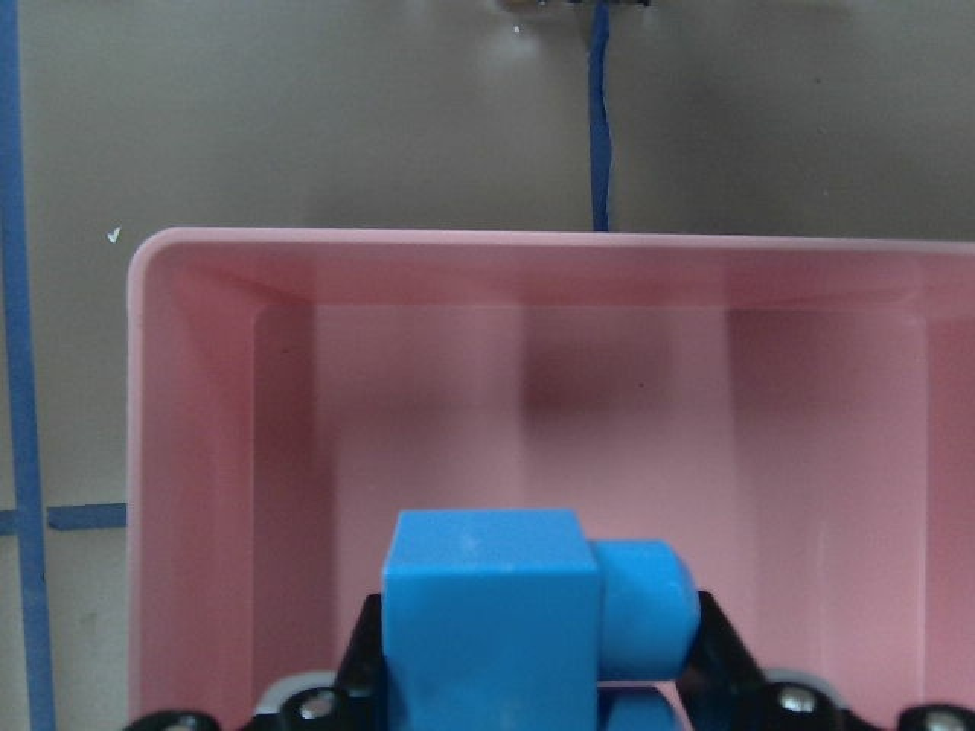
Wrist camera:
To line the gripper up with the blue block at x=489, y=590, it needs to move 1.2 cm to the left.
